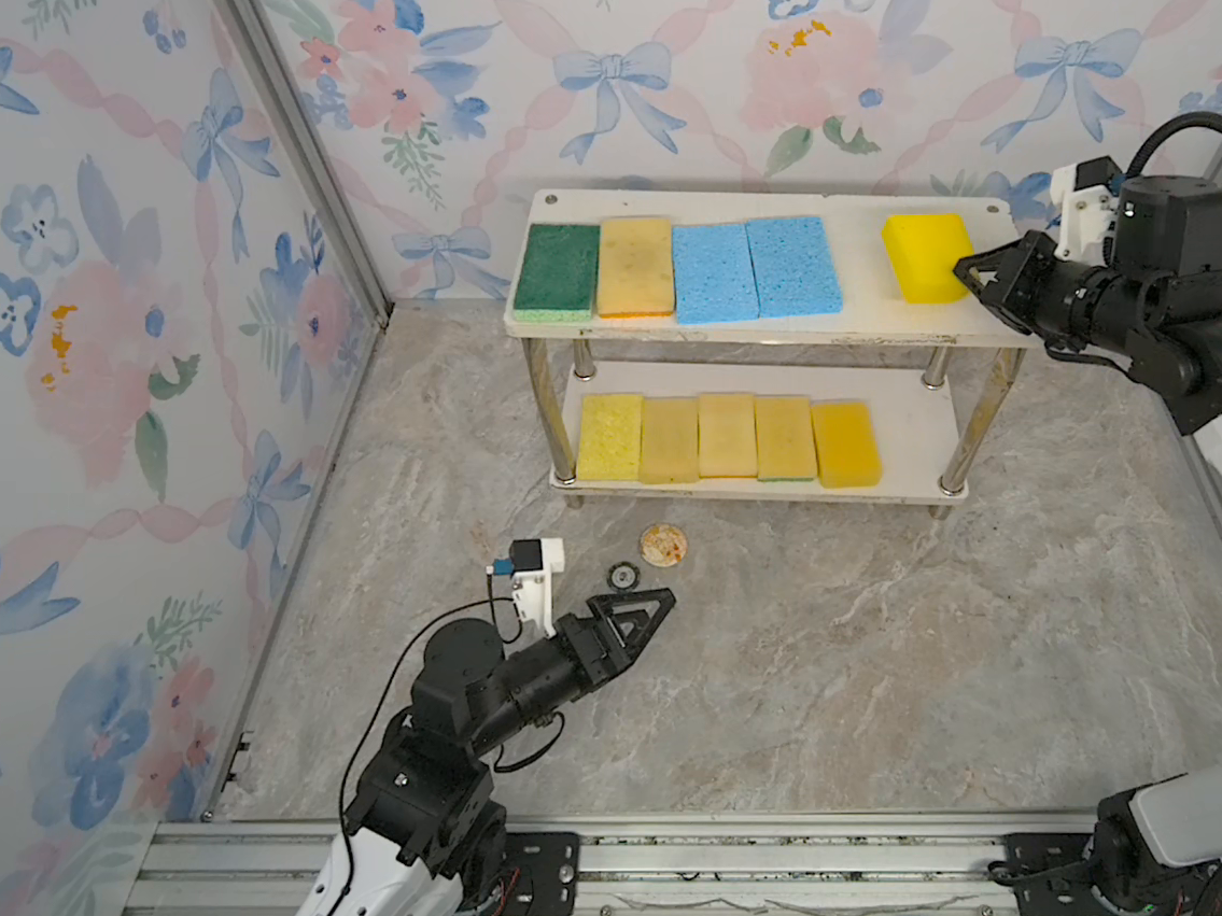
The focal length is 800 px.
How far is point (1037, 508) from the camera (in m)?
1.02
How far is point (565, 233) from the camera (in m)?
0.78
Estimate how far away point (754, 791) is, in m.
0.81
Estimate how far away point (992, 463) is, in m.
1.05
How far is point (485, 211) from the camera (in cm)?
113.9
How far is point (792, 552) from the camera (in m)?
0.97
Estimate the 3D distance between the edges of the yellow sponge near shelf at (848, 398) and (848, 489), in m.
0.12
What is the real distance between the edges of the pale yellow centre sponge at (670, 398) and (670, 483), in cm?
11.1
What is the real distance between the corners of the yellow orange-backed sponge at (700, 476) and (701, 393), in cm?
11.1
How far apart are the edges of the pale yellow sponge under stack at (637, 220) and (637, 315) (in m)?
0.11
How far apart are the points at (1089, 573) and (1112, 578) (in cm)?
2.8
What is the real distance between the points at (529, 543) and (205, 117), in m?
0.59
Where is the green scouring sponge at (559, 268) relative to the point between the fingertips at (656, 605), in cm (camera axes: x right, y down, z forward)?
-9.0, -31.5, -0.6
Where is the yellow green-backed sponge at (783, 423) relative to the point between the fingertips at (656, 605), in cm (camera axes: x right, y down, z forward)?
13.8, -16.1, 23.5
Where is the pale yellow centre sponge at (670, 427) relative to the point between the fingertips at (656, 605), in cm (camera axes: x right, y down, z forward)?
-0.1, -15.5, 23.7
